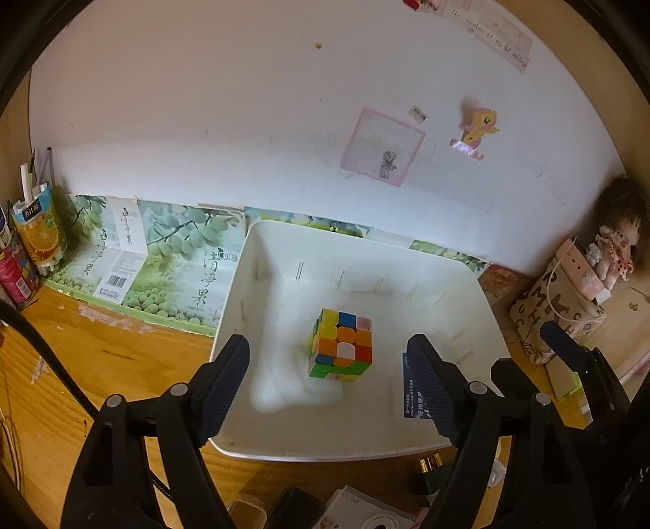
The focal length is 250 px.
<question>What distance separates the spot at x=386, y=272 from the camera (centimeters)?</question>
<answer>approximately 33.8 cm</answer>
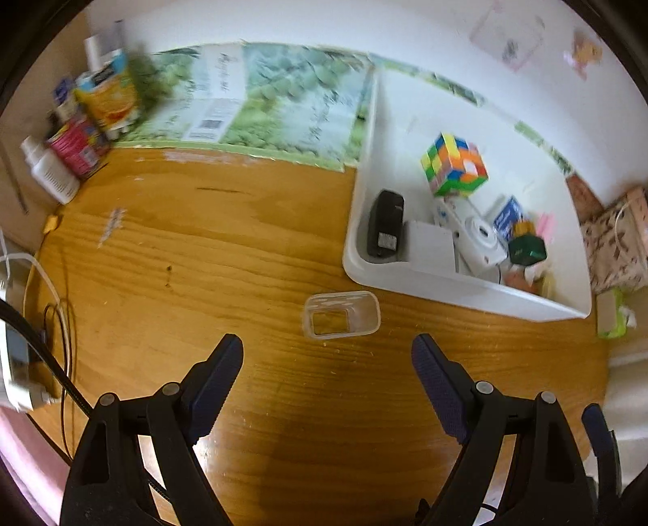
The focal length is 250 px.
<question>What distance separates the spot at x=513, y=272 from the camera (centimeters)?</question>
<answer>approximately 22.9 cm</answer>
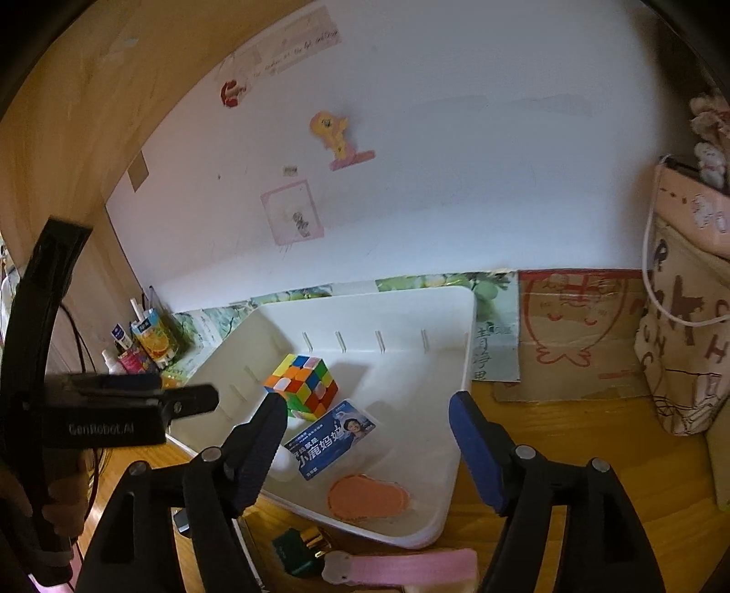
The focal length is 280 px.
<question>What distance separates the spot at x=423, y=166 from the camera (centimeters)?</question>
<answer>approximately 22.5 cm</answer>
